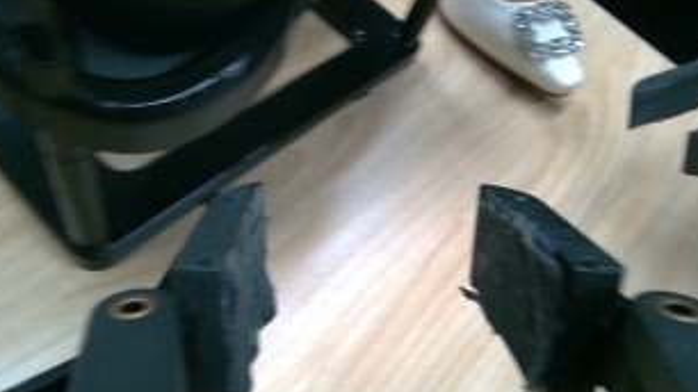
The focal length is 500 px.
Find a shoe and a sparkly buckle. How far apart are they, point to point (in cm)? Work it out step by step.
Shoe: at (500, 10), depth ≈ 34.7 cm
Sparkly buckle: at (550, 10), depth ≈ 35.6 cm
Gap in the image plane ≈ 4.0 cm
Depth gap = 35.6 − 34.7 = 0.9 cm
Distance = √(gap in the image plane² + depth gap²) = √(4.0² + 0.9²) = 4.1 cm
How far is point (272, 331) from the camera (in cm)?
22.9
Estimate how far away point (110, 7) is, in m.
0.135
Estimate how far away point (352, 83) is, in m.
0.311
